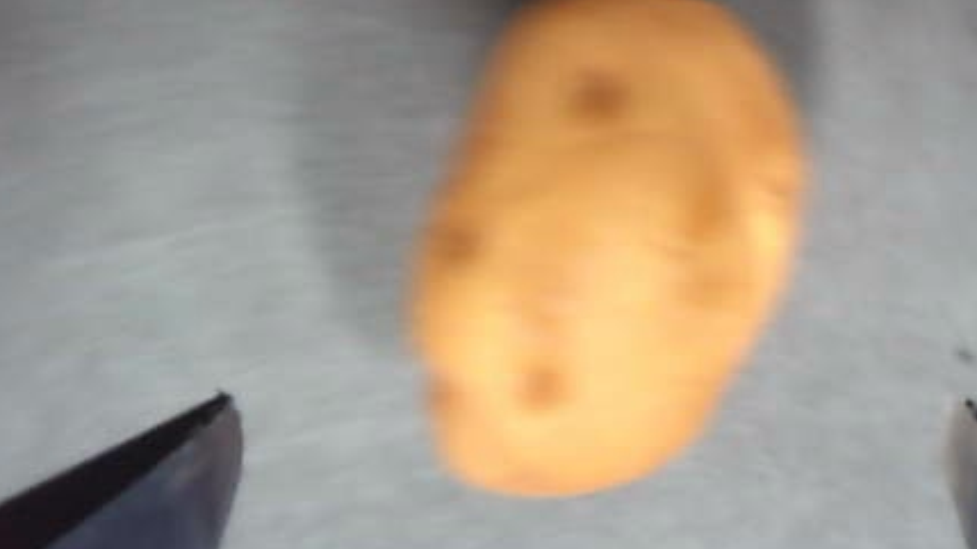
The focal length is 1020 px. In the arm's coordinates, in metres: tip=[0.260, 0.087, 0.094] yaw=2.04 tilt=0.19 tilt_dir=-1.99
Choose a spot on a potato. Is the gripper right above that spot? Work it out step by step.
Potato: pixel (609, 233)
Where the gripper would land: (642, 316)
Offset right in the image ≈ -0.005 m
Offset up in the image ≈ 0.014 m
Image right, in the arm's axes = (cos(yaw), sin(yaw)) = (cos(2.04), sin(2.04)) = (-0.452, 0.892)
Image up, in the arm's axes = (-sin(yaw), cos(yaw)) = (-0.892, -0.452)
Move = offset right * image right + offset up * image up = -0.005 * (-0.452, 0.892) + 0.014 * (-0.892, -0.452) = (-0.010, -0.011) m
Target = tip + move = (0.260, 0.087) + (-0.010, -0.011) = (0.250, 0.076) m
Length of the move = sqrt((-0.010)^2 + (-0.011)^2) = 0.015 m
Lined up (within 0.02 m)? 0.015 < 0.02, so yes
